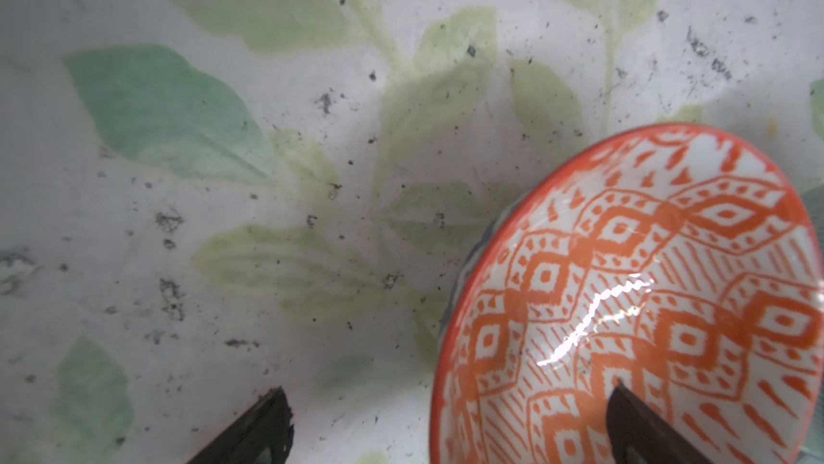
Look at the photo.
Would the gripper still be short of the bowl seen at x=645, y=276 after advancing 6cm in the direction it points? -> No.
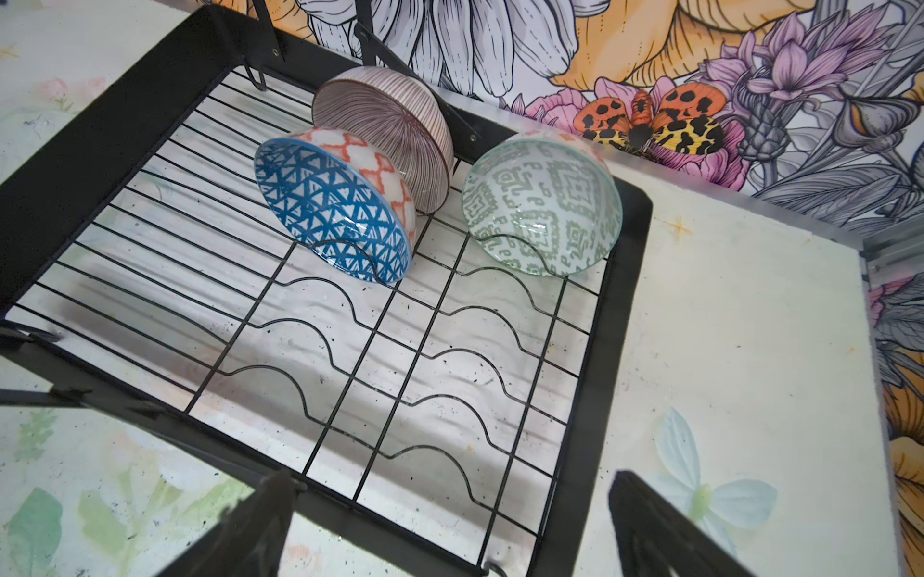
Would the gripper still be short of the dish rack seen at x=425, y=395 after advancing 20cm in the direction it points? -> No.
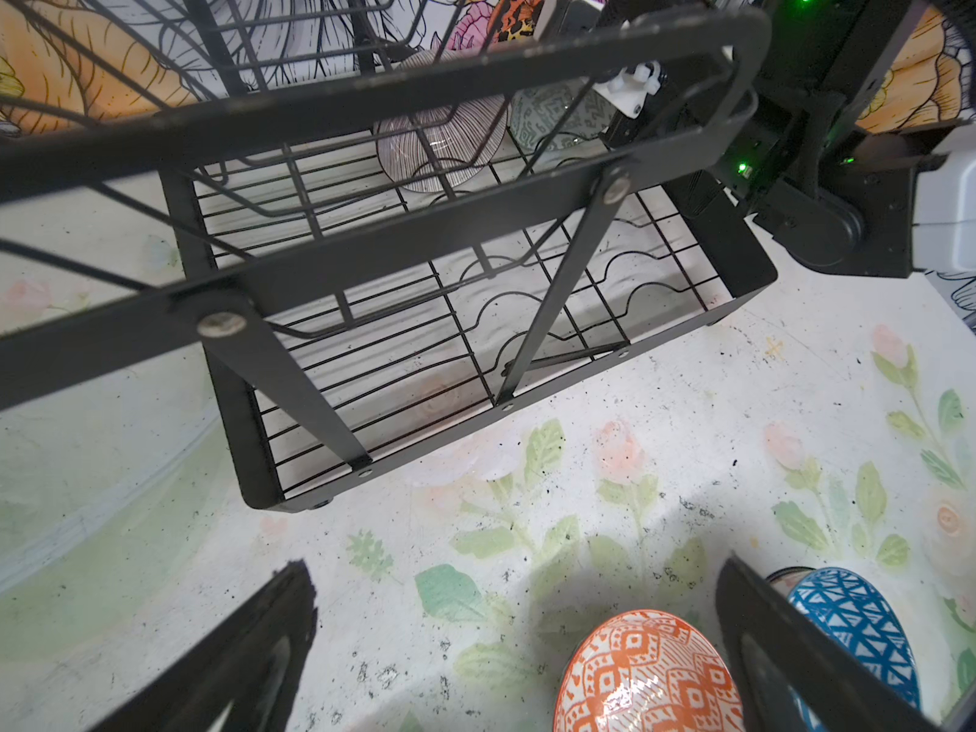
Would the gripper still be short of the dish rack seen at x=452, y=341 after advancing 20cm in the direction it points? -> Yes.
